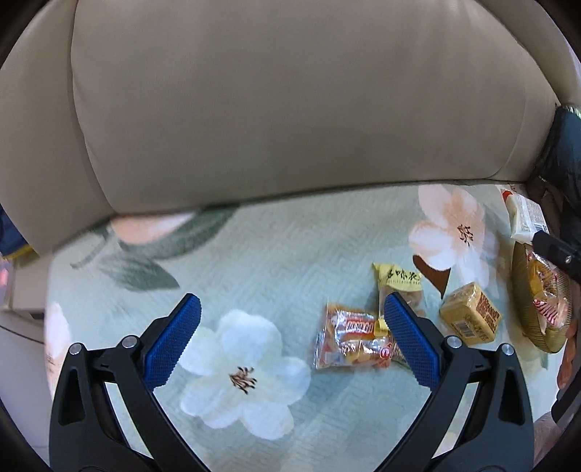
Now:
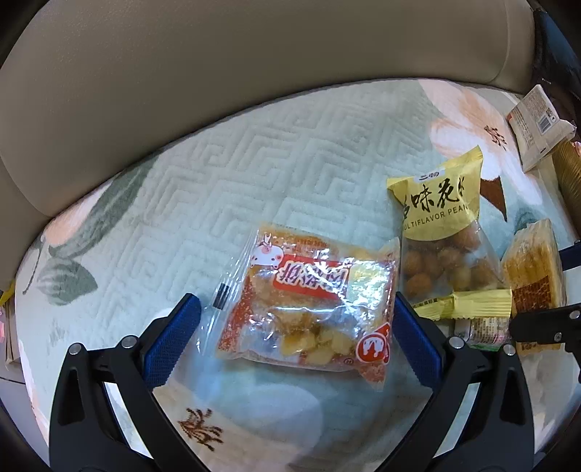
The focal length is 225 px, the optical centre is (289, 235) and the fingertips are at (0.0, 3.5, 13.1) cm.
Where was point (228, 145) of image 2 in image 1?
[286, 220]
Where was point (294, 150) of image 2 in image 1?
[323, 236]
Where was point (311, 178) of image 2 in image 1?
[330, 255]
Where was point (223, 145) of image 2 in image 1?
[282, 219]
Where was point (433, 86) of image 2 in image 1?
[427, 192]
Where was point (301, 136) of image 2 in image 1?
[329, 227]
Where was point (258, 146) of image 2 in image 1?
[303, 227]
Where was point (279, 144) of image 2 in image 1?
[316, 229]
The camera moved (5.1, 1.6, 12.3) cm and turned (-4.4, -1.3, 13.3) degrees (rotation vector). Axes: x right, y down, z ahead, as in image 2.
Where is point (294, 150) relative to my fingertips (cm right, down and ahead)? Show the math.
Same point in image 1: (323, 236)
Lens distortion: too large to triangulate
Depth by eye ~ 11.7 cm
Right of the camera ~ 0.3 cm
Down from the camera ~ -4.7 cm
From the fingertips = (right, down, depth) - fingertips = (0.3, -4.7, 11.7) - (0.0, 3.5, 13.1) = (0.3, -8.2, -1.4) cm
Is that point where the fingertips would close? no
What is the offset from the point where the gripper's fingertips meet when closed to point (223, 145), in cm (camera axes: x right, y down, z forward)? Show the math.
Same point in image 1: (282, 219)
Lens distortion: too large to triangulate
Depth by eye ~ 12.2 cm
Right of the camera ~ -3.9 cm
Down from the camera ~ -5.3 cm
From the fingertips = (right, down, depth) - fingertips = (-3.9, -5.3, 12.2) - (0.0, 3.5, 13.1) = (-3.9, -8.8, -0.9) cm
Is that point where the fingertips would close? no
